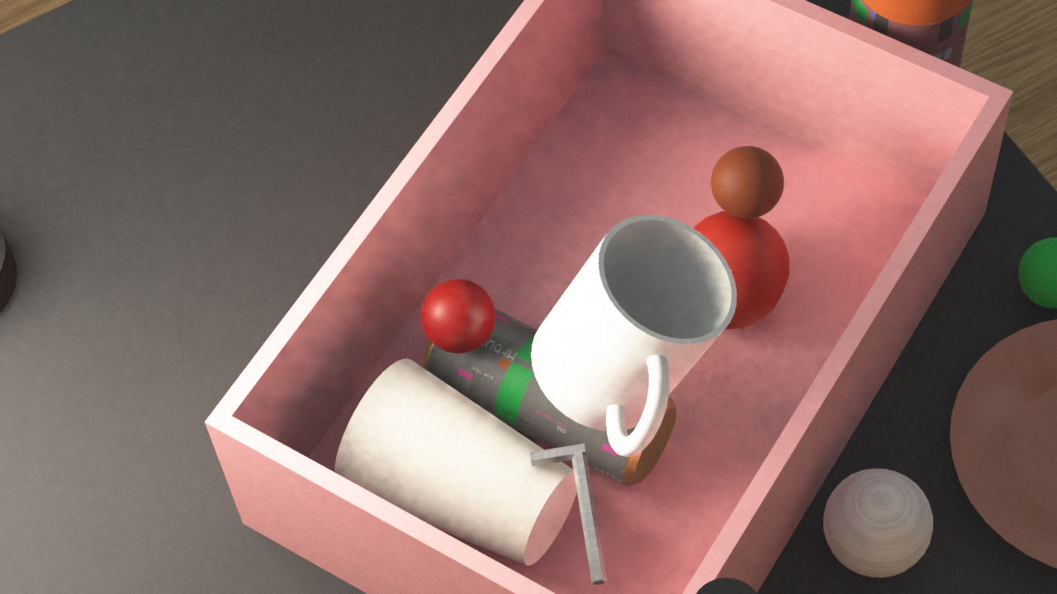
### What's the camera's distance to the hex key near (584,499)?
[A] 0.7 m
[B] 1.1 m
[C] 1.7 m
[B]

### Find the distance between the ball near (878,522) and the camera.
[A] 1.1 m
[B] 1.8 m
[A]

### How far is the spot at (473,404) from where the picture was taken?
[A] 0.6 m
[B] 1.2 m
[B]

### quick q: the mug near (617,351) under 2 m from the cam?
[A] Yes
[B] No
[A]

